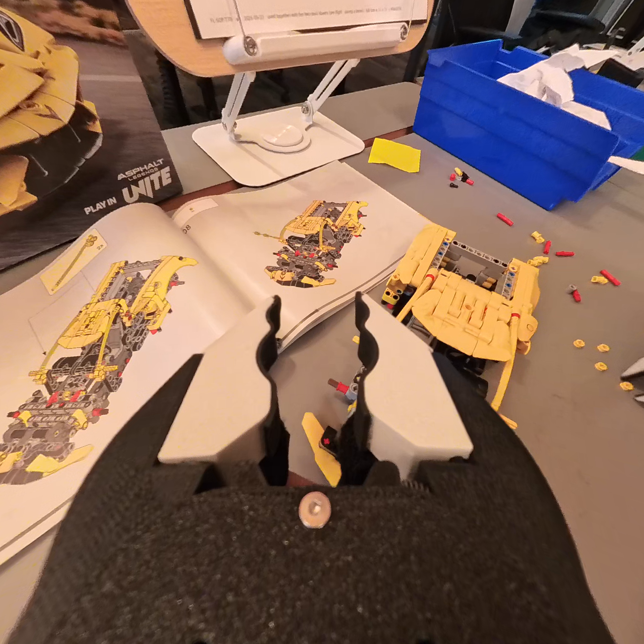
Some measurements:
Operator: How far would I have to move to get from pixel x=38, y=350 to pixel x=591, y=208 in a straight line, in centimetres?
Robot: That's roughly 67.2 cm.
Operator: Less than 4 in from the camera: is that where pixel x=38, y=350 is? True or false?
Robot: False.
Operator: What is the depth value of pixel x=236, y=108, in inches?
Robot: Its depth is about 13.1 in.
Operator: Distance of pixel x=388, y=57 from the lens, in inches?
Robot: It's about 108.7 in away.
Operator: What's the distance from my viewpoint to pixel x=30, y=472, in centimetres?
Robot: I'd say 16.6 cm.
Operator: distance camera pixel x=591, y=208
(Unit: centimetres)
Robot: 40.1 cm, roughly.
